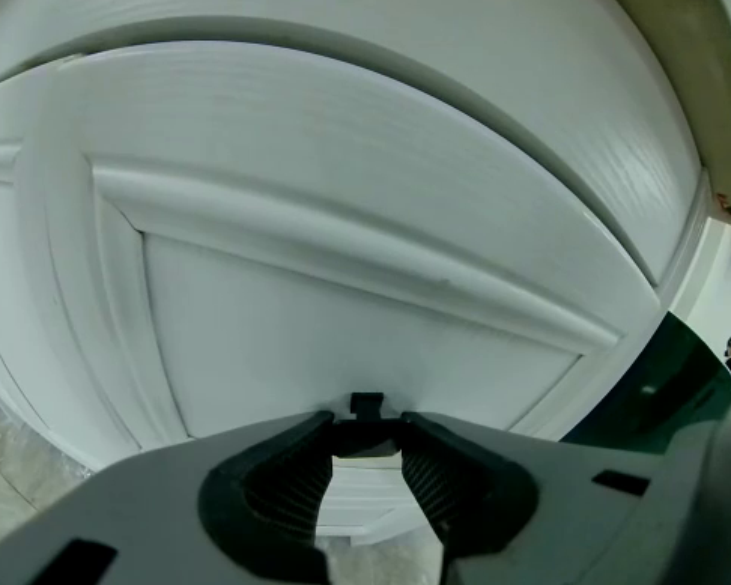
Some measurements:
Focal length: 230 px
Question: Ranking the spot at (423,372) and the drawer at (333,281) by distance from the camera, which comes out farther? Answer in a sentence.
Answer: In terms of distance to the camera, between the spot at (423,372) and the drawer at (333,281) the larger belongs to the spot at (423,372).

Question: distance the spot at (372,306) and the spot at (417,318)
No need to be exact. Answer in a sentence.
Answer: The actual distance between the spot at (372,306) and the spot at (417,318) is close to 2 cm.

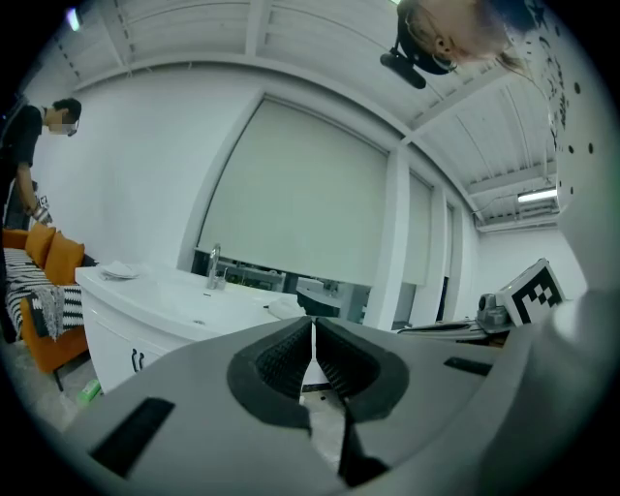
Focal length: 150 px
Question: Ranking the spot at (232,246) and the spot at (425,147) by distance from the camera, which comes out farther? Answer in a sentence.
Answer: In terms of distance to the camera, between the spot at (232,246) and the spot at (425,147) the larger belongs to the spot at (425,147).

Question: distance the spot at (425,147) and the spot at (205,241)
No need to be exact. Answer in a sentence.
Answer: The actual distance between the spot at (425,147) and the spot at (205,241) is close to 252 cm.

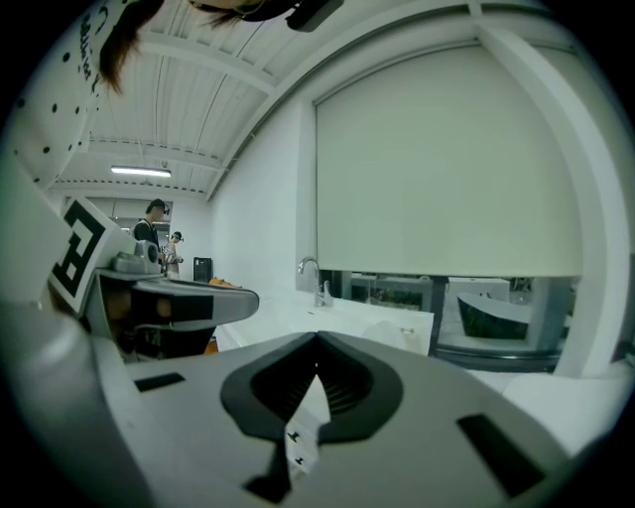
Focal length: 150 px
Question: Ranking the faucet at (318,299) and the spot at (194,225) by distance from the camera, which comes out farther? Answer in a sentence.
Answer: In terms of distance to the camera, between the faucet at (318,299) and the spot at (194,225) the larger belongs to the spot at (194,225).

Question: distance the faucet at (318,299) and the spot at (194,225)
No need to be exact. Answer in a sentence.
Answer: The actual distance between the faucet at (318,299) and the spot at (194,225) is close to 413 cm.

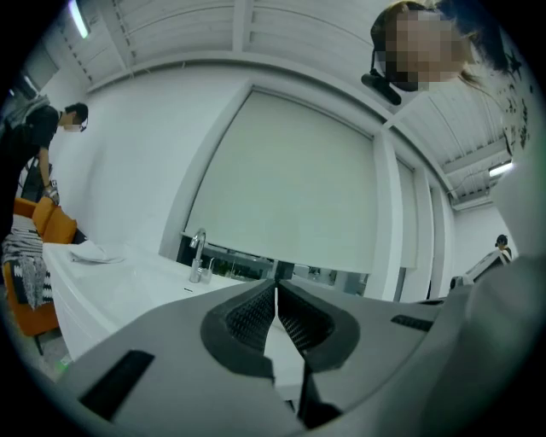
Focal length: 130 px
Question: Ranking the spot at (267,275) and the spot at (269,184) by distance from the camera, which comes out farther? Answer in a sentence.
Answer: In terms of distance to the camera, between the spot at (267,275) and the spot at (269,184) the larger belongs to the spot at (267,275).

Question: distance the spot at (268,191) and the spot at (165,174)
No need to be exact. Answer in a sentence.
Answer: The actual distance between the spot at (268,191) and the spot at (165,174) is close to 67 cm.

